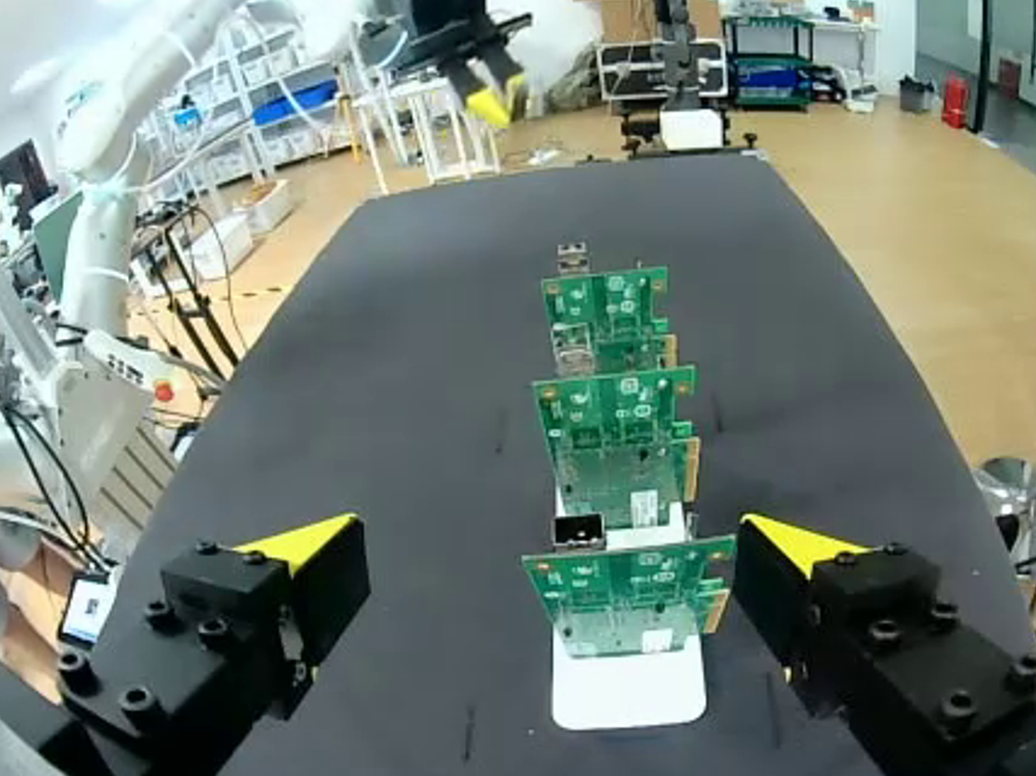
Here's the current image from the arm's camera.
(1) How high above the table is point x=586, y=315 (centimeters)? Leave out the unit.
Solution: 12.2
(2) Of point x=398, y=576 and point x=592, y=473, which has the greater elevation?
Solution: point x=592, y=473
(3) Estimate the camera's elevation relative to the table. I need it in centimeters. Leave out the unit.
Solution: 28.4
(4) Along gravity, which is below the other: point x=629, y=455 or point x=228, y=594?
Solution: point x=629, y=455
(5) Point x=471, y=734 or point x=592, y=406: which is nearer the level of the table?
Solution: point x=471, y=734
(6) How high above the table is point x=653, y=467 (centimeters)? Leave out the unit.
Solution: 8.4
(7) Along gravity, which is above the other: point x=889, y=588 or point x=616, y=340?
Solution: point x=889, y=588
